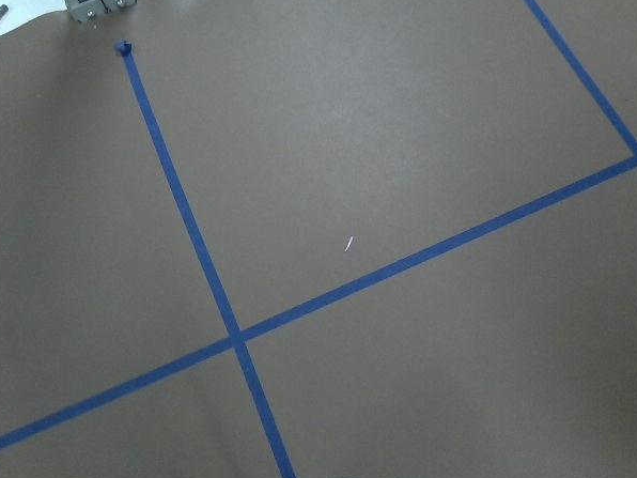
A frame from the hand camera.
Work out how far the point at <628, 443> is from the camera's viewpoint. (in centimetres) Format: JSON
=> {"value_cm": 36.8}
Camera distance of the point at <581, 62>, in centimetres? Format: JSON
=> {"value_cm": 47.1}
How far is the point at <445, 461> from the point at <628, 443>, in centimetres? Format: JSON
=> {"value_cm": 14.0}
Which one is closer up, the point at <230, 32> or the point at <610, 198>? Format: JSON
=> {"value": "point at <610, 198>"}
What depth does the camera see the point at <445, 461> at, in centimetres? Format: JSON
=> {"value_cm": 37.4}
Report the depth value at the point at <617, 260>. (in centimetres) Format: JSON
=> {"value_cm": 41.1}
